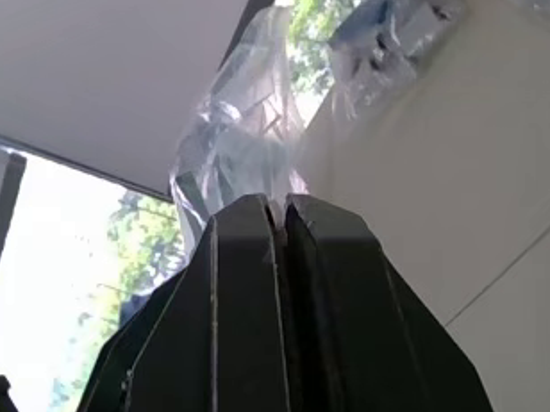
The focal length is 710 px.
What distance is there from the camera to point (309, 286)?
72 mm

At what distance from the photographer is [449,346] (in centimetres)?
6.8

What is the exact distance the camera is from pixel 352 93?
1.644 ft

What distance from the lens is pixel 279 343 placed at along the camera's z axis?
6.4cm

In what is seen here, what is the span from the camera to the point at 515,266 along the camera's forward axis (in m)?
0.338

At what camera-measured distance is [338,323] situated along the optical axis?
6.7 centimetres

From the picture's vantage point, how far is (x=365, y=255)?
0.075 metres

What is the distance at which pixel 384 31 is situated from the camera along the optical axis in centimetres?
48.1

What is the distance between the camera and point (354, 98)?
501mm

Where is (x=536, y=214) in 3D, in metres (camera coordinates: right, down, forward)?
(0.110, 0.003, 0.308)
